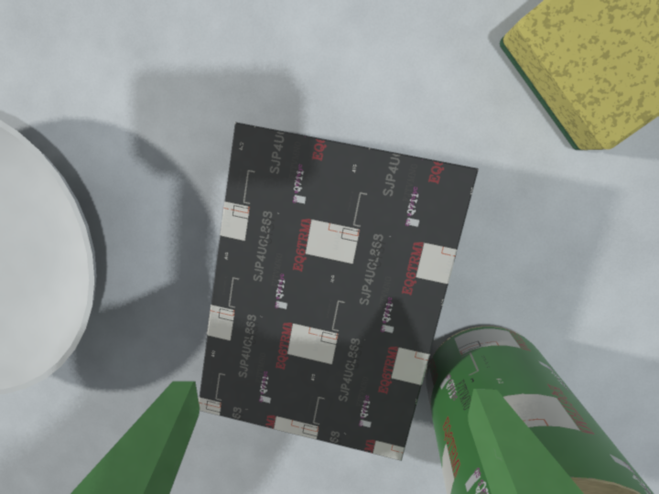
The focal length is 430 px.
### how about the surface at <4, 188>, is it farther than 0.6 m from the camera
nope

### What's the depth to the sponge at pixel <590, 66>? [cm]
17.6 cm, roughly.

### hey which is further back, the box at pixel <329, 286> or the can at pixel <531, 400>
The box is more distant.

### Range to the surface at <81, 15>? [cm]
22.8 cm.

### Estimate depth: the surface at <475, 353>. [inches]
That's 8.1 in.

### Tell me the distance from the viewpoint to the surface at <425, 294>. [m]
I'd estimate 0.192 m.

